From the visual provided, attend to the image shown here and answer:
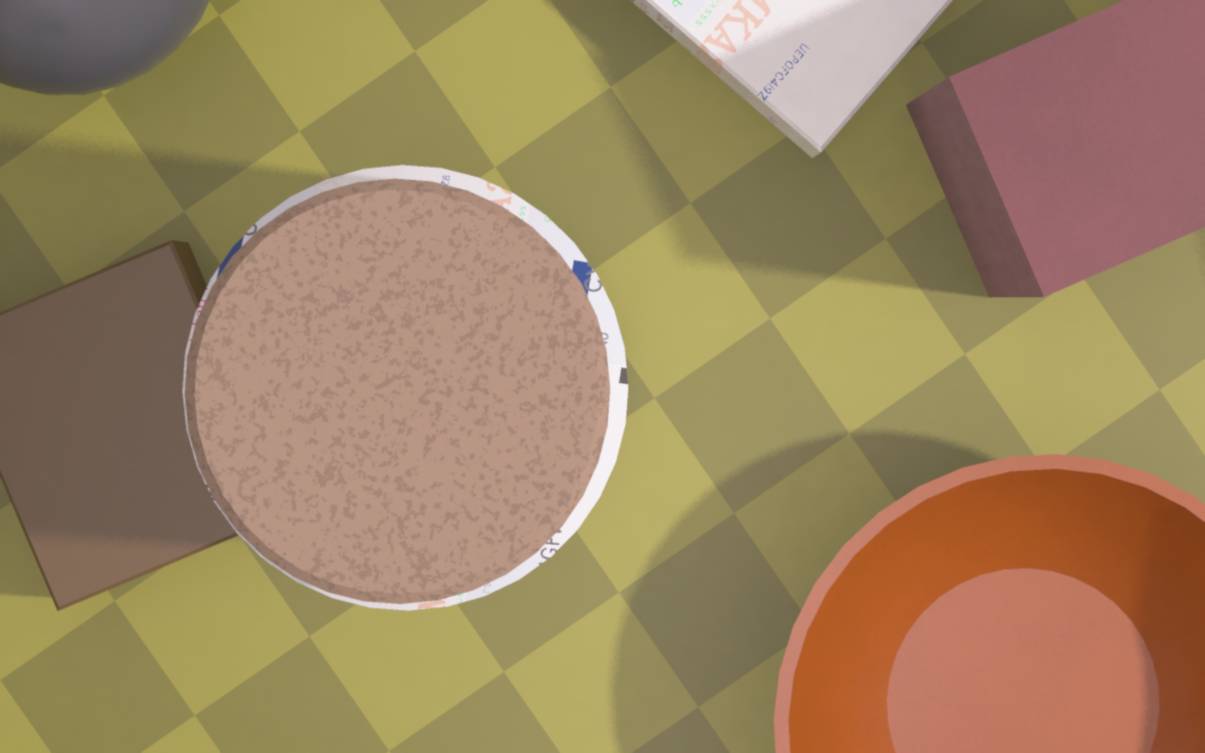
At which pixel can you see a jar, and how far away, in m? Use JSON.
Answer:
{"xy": [405, 388], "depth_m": 0.449}

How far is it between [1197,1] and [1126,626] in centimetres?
14.5

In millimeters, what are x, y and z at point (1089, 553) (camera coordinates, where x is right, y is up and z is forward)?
(105, -38, 572)

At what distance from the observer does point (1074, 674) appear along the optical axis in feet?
1.895

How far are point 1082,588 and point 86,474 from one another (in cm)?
21.5

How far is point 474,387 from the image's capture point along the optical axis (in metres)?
0.449

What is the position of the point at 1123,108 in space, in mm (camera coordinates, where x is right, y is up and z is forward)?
(100, 51, 506)

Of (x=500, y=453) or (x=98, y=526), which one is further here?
(x=98, y=526)

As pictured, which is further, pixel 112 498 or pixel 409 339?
pixel 112 498

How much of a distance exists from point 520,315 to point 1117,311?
0.598ft

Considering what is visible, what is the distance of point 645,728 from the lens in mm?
582

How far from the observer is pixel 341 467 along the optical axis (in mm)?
449

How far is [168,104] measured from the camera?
57.8 cm

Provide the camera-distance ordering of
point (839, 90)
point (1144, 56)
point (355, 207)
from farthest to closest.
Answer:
point (839, 90), point (1144, 56), point (355, 207)

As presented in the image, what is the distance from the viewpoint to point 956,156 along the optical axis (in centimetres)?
53.9

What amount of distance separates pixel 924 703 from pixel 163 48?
0.704 feet

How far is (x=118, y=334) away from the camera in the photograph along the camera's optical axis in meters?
0.555

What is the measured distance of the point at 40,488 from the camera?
1.824ft
